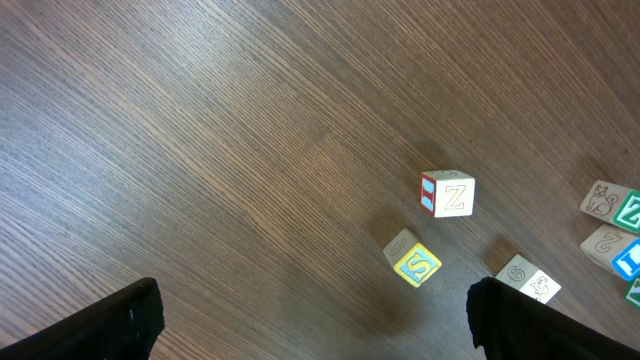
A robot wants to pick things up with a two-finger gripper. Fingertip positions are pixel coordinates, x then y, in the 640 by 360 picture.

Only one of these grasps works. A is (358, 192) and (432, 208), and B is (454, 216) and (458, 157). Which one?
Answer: B

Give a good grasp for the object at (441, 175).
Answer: [[430, 230], [457, 144]]

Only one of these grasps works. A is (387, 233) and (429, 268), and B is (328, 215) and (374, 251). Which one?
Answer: A

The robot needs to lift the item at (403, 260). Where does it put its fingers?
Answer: [[387, 288], [433, 216]]

